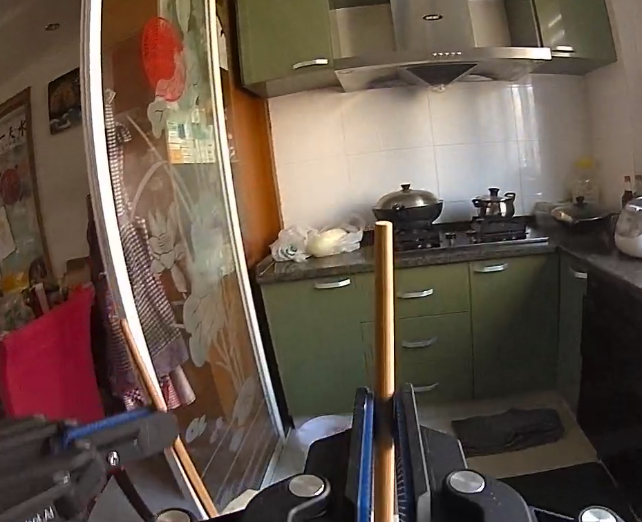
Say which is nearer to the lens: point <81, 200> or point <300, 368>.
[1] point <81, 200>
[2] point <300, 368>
[2]
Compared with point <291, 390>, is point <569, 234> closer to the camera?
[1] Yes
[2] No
[1]
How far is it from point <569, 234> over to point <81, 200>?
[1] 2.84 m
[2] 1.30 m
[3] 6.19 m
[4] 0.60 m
[1]
